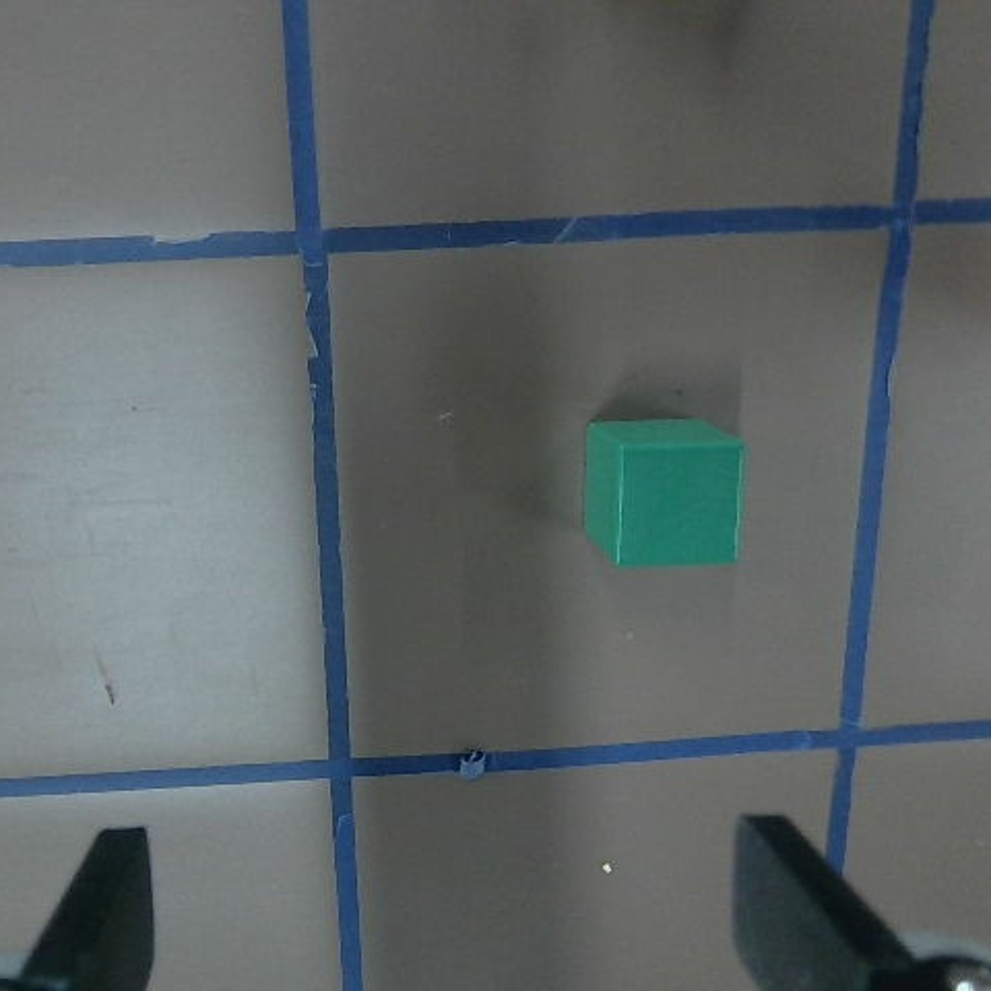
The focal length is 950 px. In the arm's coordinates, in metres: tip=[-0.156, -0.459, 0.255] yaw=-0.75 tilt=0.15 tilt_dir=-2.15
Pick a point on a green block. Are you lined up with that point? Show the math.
Green block: at (665, 480)
Where the gripper would land: (373, 476)
Offset right in the picture: about 0.113 m
Offset up in the picture: about 0.007 m
Picture right, in the arm's axes = (cos(yaw), sin(yaw)) = (cos(-0.75), sin(-0.75)) = (0.732, -0.682)
Picture up, in the arm's axes = (-sin(yaw), cos(yaw)) = (0.682, 0.732)
Move = offset right * picture right + offset up * picture up = 0.113 * (0.732, -0.682) + 0.007 * (0.682, 0.732) = (0.087, -0.072) m
Target = tip + move = (-0.156, -0.459) + (0.087, -0.072) = (-0.069, -0.531) m
Distance to move = sqrt(0.087^2 + (-0.072)^2) = 0.113 m
Lined up (within 0.02 m)? 0.113 >= 0.02, so no
